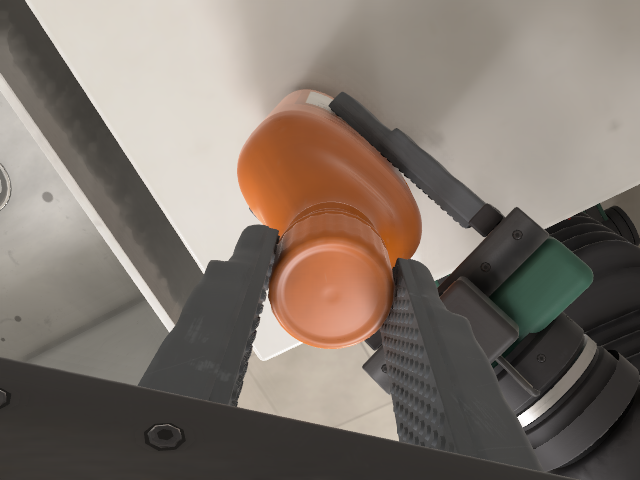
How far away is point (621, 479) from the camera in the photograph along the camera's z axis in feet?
0.772

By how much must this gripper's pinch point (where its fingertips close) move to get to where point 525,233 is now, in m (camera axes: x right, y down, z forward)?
(0.091, -0.015, 0.070)

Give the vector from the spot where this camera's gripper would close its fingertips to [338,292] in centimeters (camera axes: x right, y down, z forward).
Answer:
(0.2, 0.4, -1.9)

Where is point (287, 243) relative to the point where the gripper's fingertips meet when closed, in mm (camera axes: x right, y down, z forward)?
(-13, -11, -15)

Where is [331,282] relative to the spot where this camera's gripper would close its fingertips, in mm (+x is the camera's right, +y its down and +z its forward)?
(0, 1, -20)

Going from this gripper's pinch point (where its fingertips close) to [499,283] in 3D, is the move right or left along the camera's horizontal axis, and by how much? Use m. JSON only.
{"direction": "right", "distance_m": 0.081}

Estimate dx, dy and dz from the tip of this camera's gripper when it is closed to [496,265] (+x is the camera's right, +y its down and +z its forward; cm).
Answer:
(7.9, 0.0, 7.5)

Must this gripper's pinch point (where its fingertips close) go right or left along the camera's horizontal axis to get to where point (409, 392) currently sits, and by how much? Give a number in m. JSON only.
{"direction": "right", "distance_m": 0.018}

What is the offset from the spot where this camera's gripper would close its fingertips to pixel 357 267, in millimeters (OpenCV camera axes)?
(8, -4, -21)

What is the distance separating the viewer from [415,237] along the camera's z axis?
10.25 inches

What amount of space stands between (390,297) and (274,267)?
3.6 centimetres

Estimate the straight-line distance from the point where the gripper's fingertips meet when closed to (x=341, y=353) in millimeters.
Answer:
1293

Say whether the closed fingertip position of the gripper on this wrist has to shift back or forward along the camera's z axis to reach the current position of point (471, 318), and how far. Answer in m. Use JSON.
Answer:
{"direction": "forward", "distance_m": 0.058}

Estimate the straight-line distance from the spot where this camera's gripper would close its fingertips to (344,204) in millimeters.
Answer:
30

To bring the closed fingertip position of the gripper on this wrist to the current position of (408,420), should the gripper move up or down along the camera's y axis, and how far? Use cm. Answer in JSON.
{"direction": "down", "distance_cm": 2.9}

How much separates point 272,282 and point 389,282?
1.37 inches

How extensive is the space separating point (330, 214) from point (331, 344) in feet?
0.136

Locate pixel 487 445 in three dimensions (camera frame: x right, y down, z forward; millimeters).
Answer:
(29, 35, 96)

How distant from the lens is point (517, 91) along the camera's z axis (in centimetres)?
40.6

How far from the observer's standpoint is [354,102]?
293 millimetres
